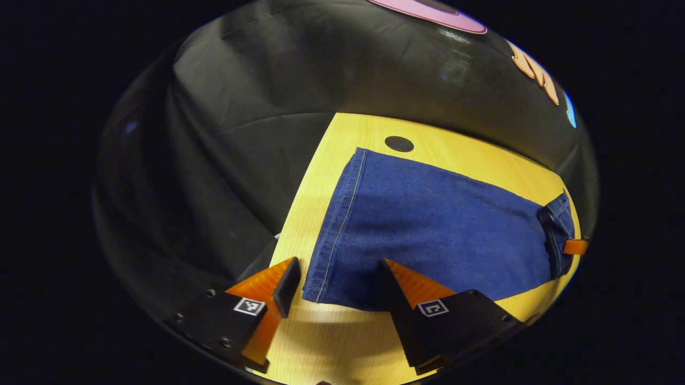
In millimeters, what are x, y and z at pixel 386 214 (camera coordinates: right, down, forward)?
(44, 20, 167)

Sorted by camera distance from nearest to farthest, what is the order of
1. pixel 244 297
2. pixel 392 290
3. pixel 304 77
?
pixel 244 297, pixel 392 290, pixel 304 77

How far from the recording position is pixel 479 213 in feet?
0.539

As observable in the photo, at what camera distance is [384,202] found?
0.175 meters

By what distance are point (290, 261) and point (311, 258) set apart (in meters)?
0.020

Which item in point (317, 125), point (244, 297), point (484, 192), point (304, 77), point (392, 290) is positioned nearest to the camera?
point (244, 297)

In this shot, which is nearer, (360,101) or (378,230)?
(378,230)

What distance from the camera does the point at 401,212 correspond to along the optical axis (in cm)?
16.8

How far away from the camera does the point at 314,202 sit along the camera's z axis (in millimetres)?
176

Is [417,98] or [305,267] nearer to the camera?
[305,267]

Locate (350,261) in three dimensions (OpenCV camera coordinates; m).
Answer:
(0.007, 0.062, 0.136)

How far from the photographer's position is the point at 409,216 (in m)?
0.165

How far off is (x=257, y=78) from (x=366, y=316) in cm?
48.3

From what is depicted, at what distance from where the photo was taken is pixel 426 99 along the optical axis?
0.277 meters

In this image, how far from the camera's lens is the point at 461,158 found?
9.57 inches

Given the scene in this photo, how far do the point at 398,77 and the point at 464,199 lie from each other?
285 mm

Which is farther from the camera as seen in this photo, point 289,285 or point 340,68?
point 340,68

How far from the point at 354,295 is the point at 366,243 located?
54mm

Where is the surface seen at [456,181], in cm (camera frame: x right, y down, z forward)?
(15.5, -2.4, 19.6)

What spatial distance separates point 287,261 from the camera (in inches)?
4.69

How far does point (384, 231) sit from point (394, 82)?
1.062ft

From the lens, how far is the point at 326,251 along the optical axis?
13.9 cm

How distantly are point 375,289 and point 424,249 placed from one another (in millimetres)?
63
